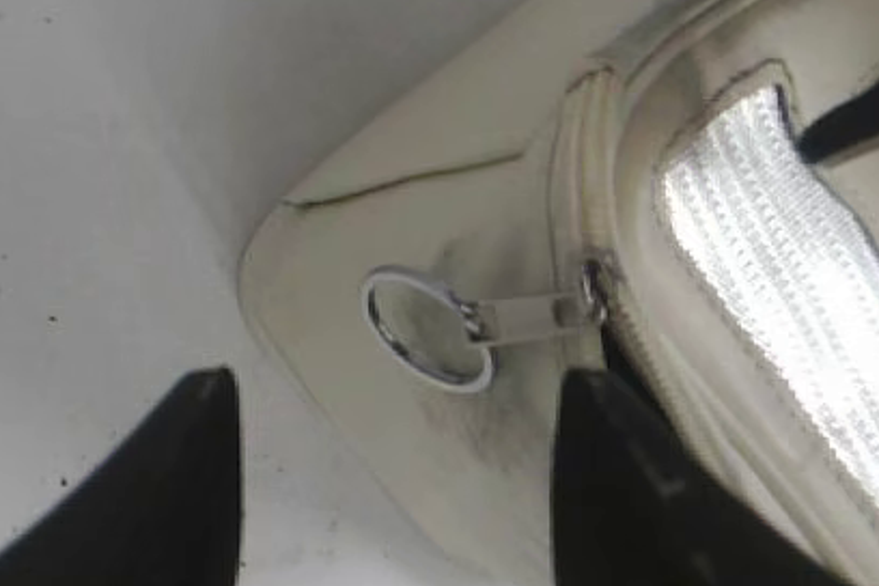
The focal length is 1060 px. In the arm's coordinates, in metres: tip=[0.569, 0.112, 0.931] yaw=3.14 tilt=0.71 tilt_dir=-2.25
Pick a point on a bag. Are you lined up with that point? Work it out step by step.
Bag: pixel (841, 330)
Spot straight below the gripper: (78, 395)
Gap right in the image: about 0.107 m
Gap up in the image: about 0.017 m
Image right, in the arm's axes = (cos(yaw), sin(yaw)) = (cos(3.14), sin(3.14)) = (-1.000, 0.002)
Image up, in the arm's axes = (-sin(yaw), cos(yaw)) = (-0.002, -1.000)
Move = gap right * image right + gap up * image up = 0.107 * (-1.000, 0.002) + 0.017 * (-0.002, -1.000) = (-0.107, -0.017) m
Target = tip + move = (0.569, 0.112) + (-0.107, -0.017) = (0.462, 0.095) m
Distance to move = sqrt((-0.107)^2 + (-0.017)^2) = 0.108 m
Lined up (within 0.02 m)? 0.108 >= 0.02, so no
